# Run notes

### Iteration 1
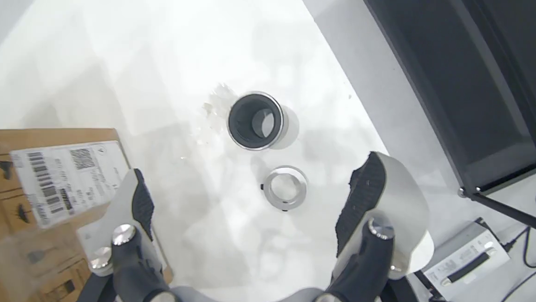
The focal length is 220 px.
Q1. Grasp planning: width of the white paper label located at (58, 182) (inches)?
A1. 2.9 in

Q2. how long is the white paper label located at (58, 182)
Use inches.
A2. 4.8 in


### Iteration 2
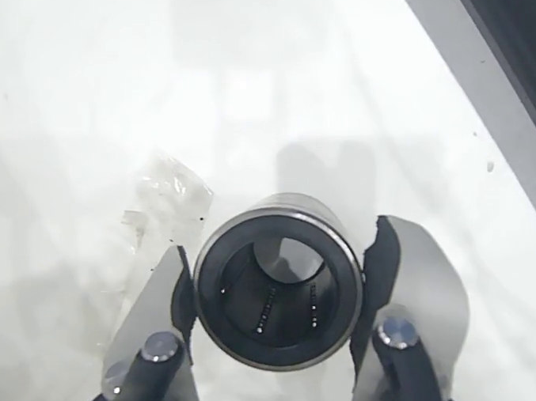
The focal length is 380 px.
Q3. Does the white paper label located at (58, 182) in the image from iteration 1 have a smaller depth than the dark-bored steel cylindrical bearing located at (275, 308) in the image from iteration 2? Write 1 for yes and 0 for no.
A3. 0

